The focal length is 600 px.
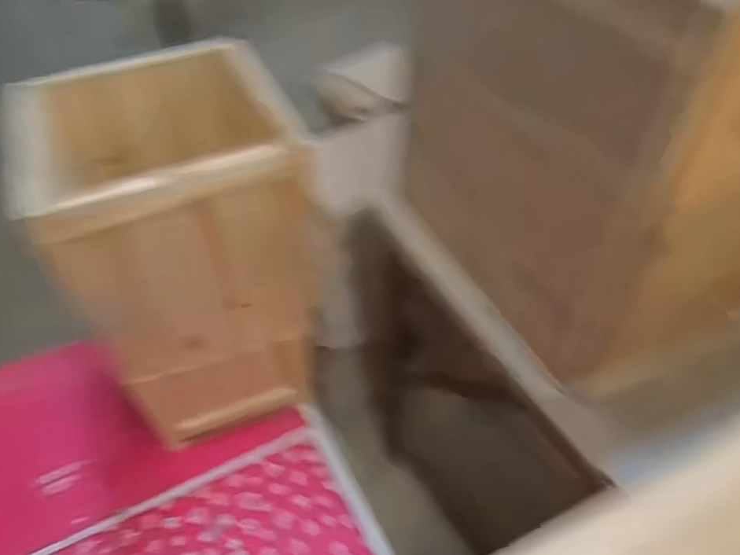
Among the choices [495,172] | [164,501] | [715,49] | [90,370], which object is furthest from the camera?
[90,370]

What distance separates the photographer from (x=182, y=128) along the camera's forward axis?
0.740 meters

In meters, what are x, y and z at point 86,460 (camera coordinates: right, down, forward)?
(-0.410, 0.264, 0.845)

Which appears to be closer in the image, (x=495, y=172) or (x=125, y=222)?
(x=125, y=222)

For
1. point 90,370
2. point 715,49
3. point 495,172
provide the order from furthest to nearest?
point 90,370, point 495,172, point 715,49

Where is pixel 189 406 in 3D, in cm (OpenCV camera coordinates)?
(-23.2, 16.5, 75.9)

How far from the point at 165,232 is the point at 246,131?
0.792 ft

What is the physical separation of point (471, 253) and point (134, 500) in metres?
0.597

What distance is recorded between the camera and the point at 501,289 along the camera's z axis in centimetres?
64.9

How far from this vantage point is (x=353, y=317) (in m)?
1.040

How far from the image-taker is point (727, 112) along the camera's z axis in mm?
394

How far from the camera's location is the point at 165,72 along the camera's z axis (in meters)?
0.699

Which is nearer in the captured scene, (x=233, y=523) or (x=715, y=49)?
(x=715, y=49)

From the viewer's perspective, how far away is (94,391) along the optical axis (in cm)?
88.5

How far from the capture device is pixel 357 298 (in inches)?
39.78

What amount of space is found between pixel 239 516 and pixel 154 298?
328mm

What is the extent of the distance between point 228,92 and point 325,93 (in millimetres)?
499

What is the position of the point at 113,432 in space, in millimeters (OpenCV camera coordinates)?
(-385, 233, 882)

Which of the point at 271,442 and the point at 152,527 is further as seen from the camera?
the point at 271,442

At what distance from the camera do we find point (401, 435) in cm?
125.0

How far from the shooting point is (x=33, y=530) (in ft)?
2.496

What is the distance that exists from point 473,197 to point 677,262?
0.661 feet

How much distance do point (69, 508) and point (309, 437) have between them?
1.118 ft
